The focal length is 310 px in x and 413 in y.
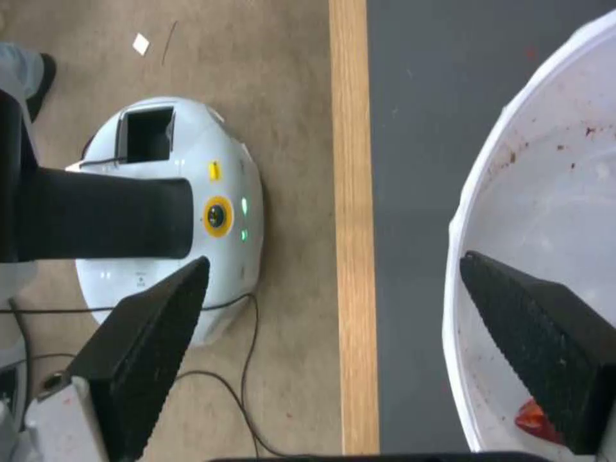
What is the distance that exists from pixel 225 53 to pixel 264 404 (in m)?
0.98

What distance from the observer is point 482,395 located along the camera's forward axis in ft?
0.79

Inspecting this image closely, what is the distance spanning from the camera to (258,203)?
0.95 meters

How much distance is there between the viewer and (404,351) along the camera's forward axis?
0.850 feet

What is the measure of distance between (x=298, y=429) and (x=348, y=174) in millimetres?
1026

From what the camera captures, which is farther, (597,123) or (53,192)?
(53,192)

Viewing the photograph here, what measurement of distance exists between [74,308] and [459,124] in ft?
4.83

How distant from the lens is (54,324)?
1260 mm

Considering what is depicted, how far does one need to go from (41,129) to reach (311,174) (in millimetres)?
1176

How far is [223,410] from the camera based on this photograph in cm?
112.0

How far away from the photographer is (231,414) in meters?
1.11

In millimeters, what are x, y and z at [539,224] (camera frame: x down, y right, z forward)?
(-5, 173, 230)

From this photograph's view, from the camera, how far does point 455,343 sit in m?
0.17

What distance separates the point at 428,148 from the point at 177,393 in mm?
1193

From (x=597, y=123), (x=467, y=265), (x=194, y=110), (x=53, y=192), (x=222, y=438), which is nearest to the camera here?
(x=467, y=265)

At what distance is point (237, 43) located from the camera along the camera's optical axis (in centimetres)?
114.0

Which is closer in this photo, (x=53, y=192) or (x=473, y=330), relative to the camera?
(x=473, y=330)

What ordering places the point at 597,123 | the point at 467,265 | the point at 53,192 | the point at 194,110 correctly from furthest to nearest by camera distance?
the point at 194,110, the point at 53,192, the point at 597,123, the point at 467,265

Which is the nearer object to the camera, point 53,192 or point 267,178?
point 53,192

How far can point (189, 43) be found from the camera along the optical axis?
1.17 m

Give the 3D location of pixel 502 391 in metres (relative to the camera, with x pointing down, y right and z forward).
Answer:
(0.092, 0.150, 0.239)

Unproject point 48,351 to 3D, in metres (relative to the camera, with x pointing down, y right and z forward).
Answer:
(0.363, -1.067, 1.263)

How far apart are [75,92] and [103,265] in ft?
2.37
